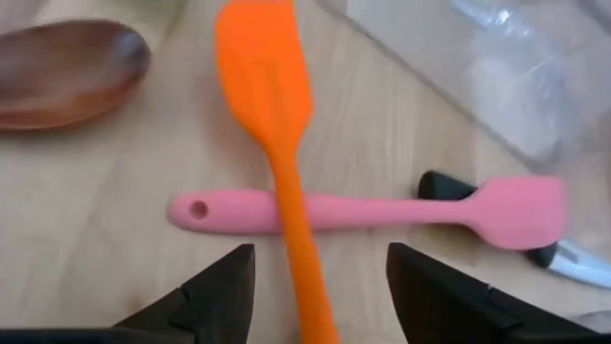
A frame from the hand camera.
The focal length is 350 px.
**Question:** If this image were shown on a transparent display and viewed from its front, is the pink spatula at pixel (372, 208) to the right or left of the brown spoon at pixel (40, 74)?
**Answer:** right

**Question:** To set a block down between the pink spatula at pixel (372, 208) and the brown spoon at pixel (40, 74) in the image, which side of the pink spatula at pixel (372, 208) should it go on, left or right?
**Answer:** left

